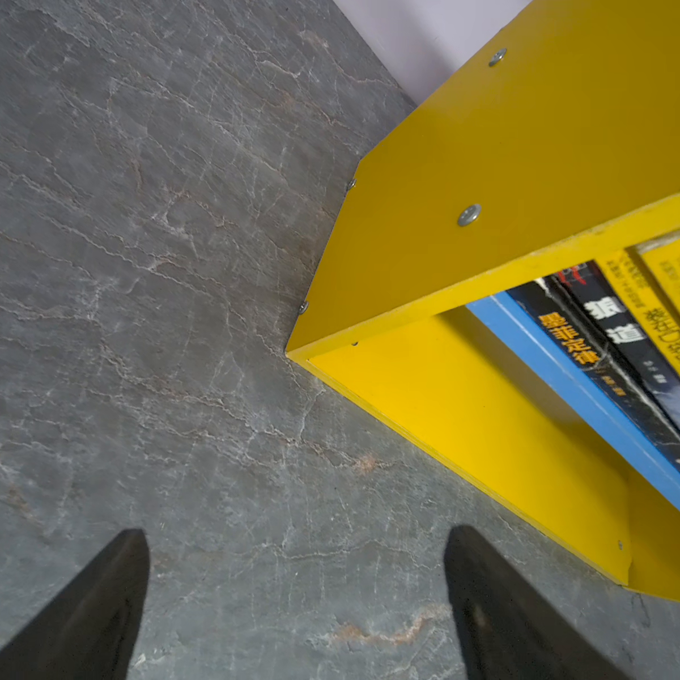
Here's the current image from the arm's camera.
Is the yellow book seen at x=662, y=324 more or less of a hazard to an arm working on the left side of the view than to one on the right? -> less
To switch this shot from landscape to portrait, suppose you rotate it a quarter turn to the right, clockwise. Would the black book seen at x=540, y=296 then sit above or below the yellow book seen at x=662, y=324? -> above
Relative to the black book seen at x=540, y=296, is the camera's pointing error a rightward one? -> no
